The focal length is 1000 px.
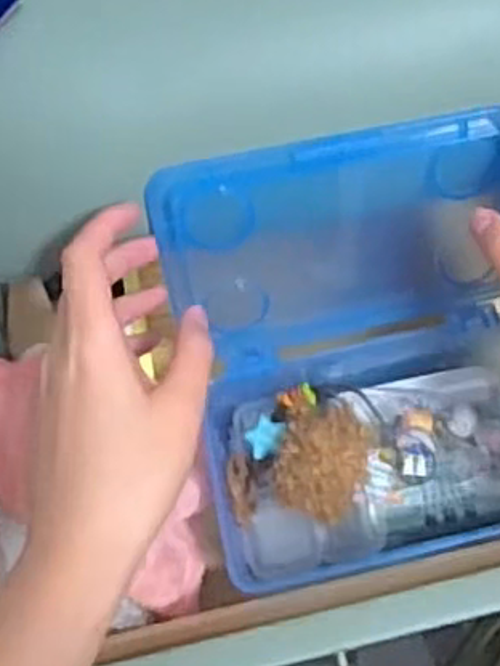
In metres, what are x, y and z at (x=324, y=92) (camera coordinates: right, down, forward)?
(0.034, -0.109, 0.447)

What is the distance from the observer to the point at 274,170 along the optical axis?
0.434 meters

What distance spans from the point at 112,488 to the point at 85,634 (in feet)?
0.154

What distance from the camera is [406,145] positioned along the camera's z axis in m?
0.436

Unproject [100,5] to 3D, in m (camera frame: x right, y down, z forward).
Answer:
(-0.062, -0.136, 0.414)

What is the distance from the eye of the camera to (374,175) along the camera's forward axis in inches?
17.44

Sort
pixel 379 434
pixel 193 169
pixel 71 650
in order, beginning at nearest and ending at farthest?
pixel 71 650
pixel 193 169
pixel 379 434

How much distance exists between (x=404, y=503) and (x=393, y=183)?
0.161 metres

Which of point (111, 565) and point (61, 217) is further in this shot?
point (61, 217)

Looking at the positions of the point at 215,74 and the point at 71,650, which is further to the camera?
the point at 215,74

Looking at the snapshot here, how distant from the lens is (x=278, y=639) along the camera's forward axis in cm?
43.2

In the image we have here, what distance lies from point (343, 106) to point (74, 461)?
0.651 feet

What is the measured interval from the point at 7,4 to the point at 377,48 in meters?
0.160

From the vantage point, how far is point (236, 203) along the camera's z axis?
44.1 cm

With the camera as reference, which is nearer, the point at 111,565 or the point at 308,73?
the point at 111,565

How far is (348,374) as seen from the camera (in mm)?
522

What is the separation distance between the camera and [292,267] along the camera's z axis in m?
0.467

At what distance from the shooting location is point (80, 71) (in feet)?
1.379

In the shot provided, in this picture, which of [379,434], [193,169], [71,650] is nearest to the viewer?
[71,650]

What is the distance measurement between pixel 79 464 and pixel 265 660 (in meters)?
0.123

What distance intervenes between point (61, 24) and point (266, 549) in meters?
0.257

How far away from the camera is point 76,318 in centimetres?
37.8

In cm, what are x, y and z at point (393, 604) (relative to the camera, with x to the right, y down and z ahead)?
(6.3, 11.5, 44.4)
